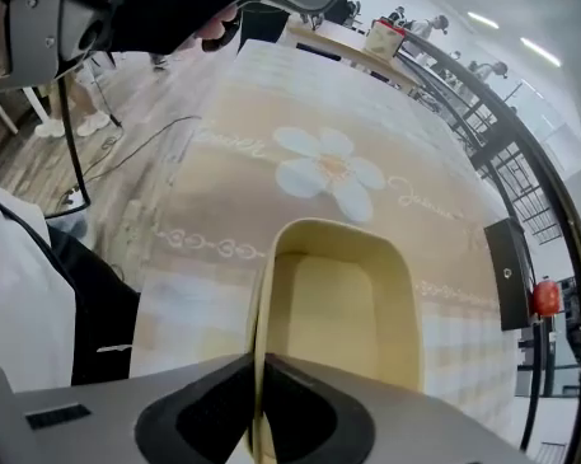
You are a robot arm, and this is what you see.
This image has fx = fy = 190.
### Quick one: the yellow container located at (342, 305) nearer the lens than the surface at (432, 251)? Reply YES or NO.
YES

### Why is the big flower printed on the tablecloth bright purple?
The big flower on the tablecloth is actually white with an orange-tan center, not purple.

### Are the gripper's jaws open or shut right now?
Nearly closed, on the bin's edge

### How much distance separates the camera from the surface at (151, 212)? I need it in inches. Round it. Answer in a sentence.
The camera is 36 in from the surface at (151, 212).

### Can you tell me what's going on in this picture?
A wrist camera looks down at a pale yellow bin on a table with a floral cloth, in a bright room with other workstations and people in the background.

